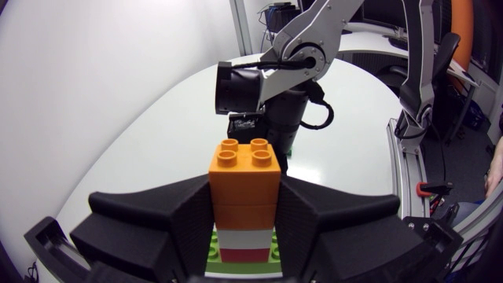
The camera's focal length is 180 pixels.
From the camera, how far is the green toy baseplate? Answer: 0.104 metres.
